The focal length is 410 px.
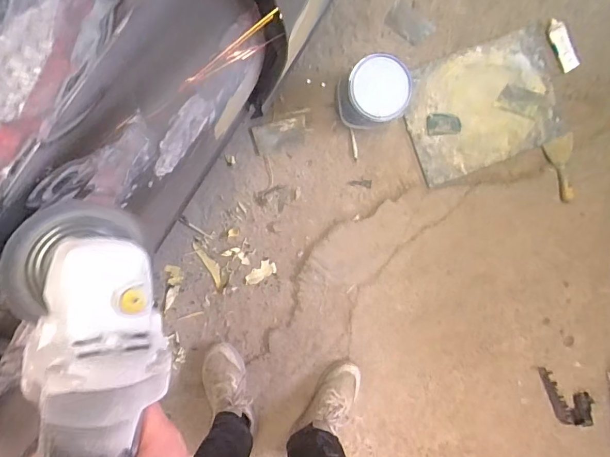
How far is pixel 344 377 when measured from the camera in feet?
3.641

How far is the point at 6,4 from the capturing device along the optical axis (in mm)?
177

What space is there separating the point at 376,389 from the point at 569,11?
3.946 ft

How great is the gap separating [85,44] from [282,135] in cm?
90.7

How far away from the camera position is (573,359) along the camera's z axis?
1.219m

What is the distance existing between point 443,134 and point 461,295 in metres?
0.464

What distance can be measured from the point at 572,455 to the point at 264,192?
1.206 metres

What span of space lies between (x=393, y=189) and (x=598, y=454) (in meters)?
1.004

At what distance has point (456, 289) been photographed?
1.177 m

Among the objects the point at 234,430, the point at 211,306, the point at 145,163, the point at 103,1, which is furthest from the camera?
the point at 211,306

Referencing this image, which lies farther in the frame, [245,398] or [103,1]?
[245,398]

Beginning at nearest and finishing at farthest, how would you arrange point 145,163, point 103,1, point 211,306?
point 103,1
point 145,163
point 211,306

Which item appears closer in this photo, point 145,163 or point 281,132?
point 145,163

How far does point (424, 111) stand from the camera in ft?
3.712

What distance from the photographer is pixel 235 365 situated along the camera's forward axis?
1.079 metres

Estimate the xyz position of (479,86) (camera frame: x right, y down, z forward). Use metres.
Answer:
(0.486, -0.396, 1.142)

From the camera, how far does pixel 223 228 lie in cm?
111.0

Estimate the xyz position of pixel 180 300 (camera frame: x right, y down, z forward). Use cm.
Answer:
(-34.0, 19.8, 111.8)

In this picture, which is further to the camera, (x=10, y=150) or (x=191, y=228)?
(x=191, y=228)

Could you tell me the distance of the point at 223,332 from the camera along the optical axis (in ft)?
3.745

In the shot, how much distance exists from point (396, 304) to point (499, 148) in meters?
0.528

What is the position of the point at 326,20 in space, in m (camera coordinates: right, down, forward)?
(0.056, -0.549, 1.082)

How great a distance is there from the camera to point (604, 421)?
47.14 inches
